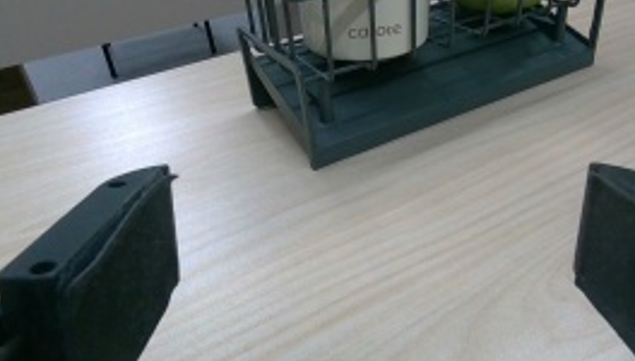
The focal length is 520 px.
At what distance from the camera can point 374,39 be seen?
0.923 ft

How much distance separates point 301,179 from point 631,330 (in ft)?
0.718

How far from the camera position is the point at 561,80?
0.358 metres

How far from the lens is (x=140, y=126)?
1.205ft

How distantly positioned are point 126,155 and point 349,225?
0.162 meters

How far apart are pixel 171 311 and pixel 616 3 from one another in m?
0.482

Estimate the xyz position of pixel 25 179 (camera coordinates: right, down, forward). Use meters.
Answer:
(-0.177, -0.001, 0.323)

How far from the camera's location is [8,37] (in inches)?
54.32

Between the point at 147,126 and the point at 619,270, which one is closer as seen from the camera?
the point at 619,270

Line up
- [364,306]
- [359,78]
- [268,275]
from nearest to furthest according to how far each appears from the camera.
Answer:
[364,306] < [268,275] < [359,78]

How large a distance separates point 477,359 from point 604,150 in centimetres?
16.2

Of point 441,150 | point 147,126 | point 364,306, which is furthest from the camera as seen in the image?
point 147,126

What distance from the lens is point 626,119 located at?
308mm

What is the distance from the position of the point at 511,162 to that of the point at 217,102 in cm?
21.3

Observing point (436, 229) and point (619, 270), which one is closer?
point (619, 270)

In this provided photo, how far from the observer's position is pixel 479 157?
292 millimetres

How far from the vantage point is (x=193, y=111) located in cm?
37.8

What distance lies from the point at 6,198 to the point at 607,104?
0.370 m

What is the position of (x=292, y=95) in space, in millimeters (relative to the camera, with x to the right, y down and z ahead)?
(-15, -52, 319)

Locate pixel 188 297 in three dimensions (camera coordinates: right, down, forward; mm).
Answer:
(-55, 50, 228)

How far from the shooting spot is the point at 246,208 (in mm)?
276

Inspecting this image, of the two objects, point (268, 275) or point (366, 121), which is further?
point (366, 121)

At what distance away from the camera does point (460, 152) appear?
0.297m
